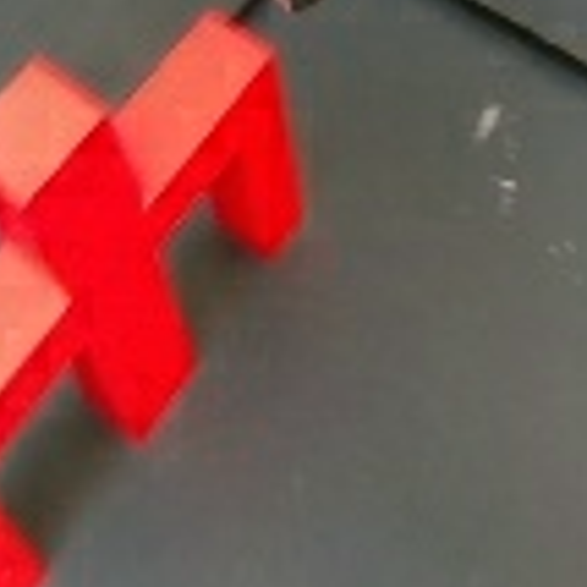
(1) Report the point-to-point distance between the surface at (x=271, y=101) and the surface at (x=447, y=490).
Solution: Just about 11.8 cm.
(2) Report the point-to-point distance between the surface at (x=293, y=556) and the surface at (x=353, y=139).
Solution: Just about 14.0 cm.
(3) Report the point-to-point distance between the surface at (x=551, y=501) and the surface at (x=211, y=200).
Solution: Just about 15.7 cm.
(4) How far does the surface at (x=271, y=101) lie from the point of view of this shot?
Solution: Maybe 30.6 cm.
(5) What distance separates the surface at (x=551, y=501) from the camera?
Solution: 27.9 cm or so.
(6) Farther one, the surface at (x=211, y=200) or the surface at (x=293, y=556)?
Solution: The surface at (x=211, y=200) is the farther one.
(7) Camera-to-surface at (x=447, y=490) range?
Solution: 28.8 cm from the camera.
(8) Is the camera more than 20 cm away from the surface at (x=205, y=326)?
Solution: Yes.
